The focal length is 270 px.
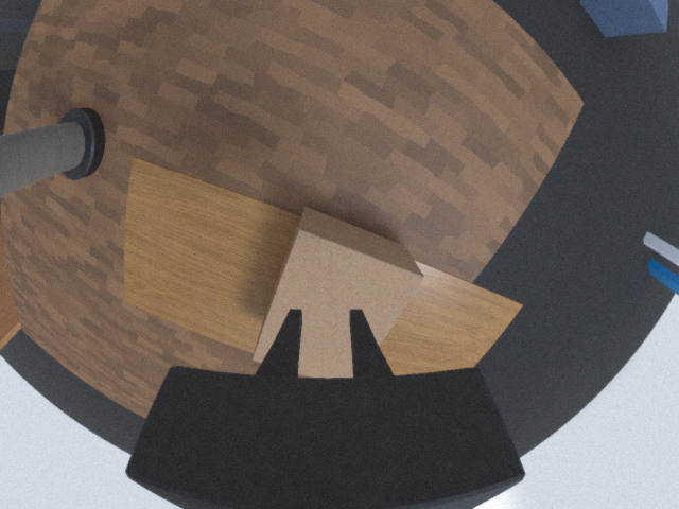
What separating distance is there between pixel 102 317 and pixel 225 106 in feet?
1.288

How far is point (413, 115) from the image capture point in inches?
9.35

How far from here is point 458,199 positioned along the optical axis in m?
0.277

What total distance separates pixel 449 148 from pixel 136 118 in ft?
1.115

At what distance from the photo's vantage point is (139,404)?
43.7 centimetres

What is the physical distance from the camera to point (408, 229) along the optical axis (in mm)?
289

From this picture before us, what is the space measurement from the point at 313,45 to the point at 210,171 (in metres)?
0.162

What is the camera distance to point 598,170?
1001mm

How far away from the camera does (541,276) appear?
127.0 cm

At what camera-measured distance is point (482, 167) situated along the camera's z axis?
0.261m

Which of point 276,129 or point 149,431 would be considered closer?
point 149,431

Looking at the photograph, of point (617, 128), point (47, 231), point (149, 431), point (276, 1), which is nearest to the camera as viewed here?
point (149, 431)

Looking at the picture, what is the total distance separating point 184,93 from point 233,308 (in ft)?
0.836

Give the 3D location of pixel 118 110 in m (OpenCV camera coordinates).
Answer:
(-0.251, -0.163, 0.209)

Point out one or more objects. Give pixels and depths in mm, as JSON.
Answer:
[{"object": "box", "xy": [334, 285], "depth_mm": 233}]

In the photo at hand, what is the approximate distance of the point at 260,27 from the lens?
19.2cm

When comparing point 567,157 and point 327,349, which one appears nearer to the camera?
point 327,349

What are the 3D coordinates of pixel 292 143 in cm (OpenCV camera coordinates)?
(-4.5, -10.6, 24.6)
